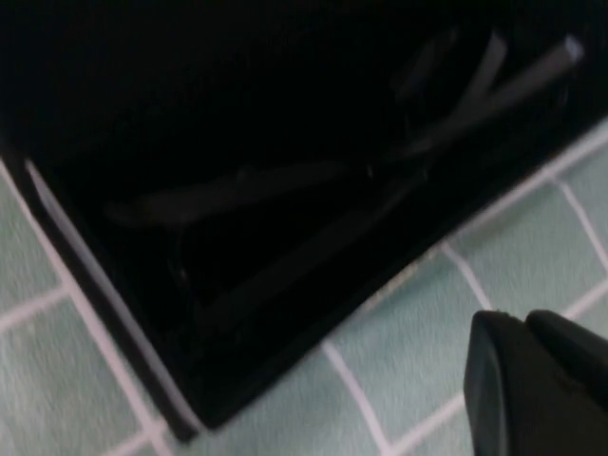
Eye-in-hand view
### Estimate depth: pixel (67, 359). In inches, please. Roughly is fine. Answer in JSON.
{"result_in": 5}

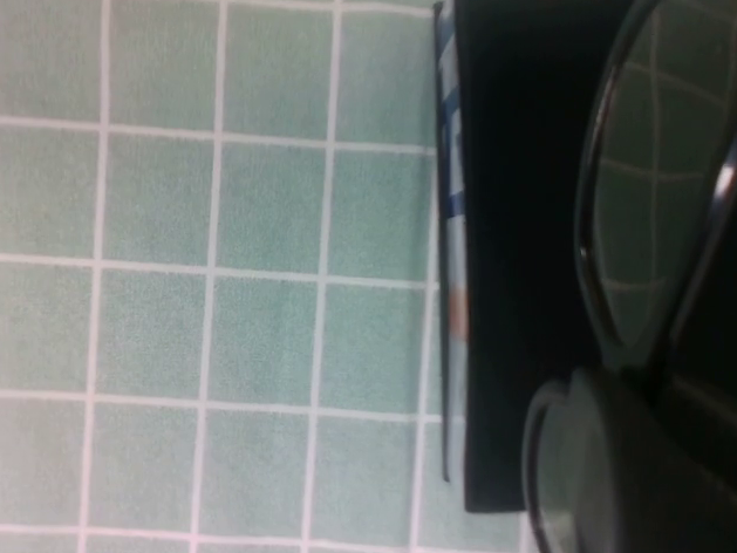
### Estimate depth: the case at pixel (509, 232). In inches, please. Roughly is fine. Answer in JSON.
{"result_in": 9}

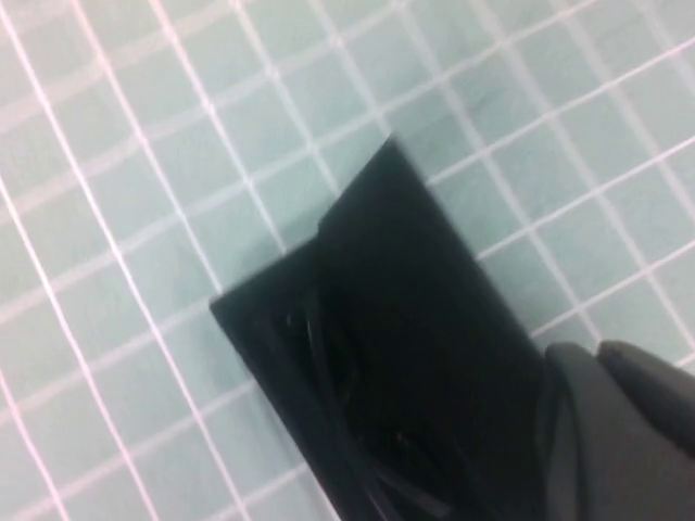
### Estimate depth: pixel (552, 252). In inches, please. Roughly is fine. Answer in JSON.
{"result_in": 13}

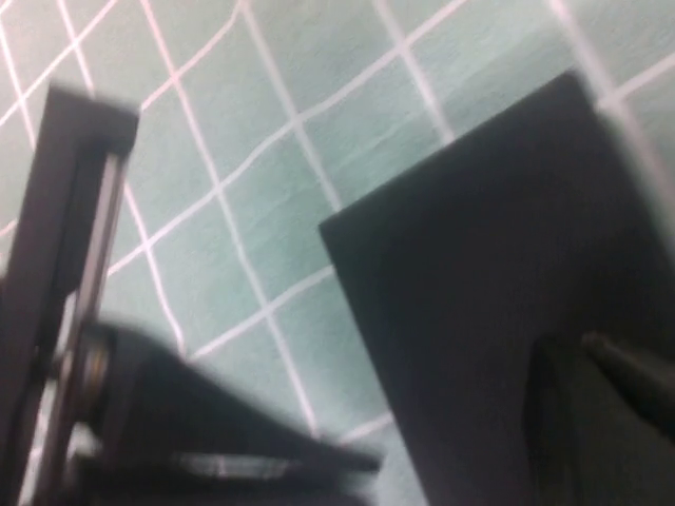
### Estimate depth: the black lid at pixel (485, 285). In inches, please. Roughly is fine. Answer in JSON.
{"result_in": 7}

